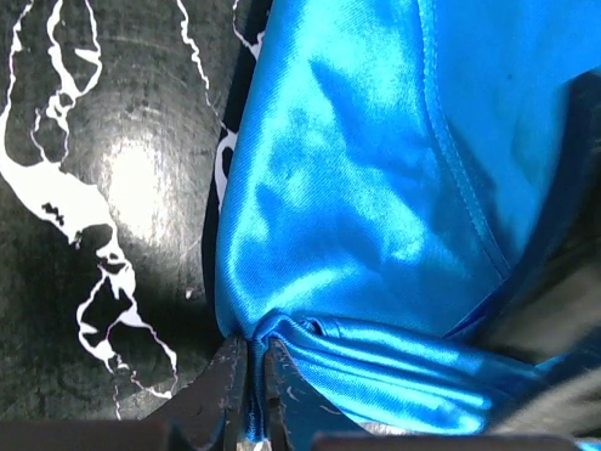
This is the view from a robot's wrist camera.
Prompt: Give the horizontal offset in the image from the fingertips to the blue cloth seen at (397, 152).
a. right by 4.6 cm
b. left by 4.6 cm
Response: a. right by 4.6 cm

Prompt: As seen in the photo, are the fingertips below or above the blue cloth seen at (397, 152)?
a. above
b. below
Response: b. below

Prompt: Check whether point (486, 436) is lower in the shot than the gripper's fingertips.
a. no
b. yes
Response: b. yes

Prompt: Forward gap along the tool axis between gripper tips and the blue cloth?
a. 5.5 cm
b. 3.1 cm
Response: a. 5.5 cm

